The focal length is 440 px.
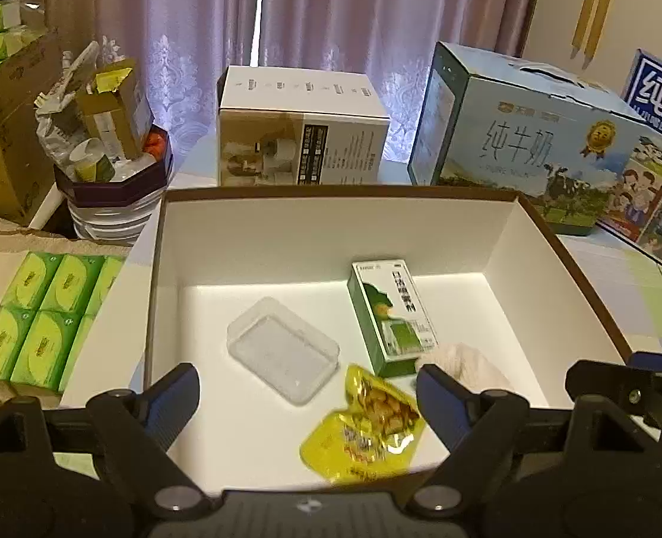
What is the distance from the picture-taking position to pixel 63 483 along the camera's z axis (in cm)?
5.5

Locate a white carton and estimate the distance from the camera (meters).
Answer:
[303, 136], 0.455 meters

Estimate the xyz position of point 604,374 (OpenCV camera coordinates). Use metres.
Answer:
(0.114, 0.044, 0.155)

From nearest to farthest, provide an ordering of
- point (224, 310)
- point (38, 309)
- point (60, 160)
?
point (224, 310)
point (38, 309)
point (60, 160)

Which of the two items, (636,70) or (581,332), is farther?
(636,70)

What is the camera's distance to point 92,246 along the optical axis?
79.6cm

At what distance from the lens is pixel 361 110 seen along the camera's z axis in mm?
459

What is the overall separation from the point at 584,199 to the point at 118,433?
2.034 ft

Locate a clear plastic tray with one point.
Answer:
[284,350]

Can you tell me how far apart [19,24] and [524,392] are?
139.0cm

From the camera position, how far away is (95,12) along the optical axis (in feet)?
3.865

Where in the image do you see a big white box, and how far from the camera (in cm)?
[321,237], 40.8 cm

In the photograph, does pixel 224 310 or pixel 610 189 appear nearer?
pixel 224 310

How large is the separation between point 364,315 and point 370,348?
0.105 ft

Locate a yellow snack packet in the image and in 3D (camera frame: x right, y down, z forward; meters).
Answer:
[363,433], at (0.026, 0.127, 0.326)

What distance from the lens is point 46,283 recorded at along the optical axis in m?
0.614

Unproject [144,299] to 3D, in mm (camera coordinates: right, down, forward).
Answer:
(-181, 30, 404)

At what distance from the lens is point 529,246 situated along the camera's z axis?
0.410 m

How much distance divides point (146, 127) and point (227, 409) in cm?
87.2

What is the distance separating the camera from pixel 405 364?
371 millimetres

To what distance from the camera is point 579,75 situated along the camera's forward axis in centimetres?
85.9
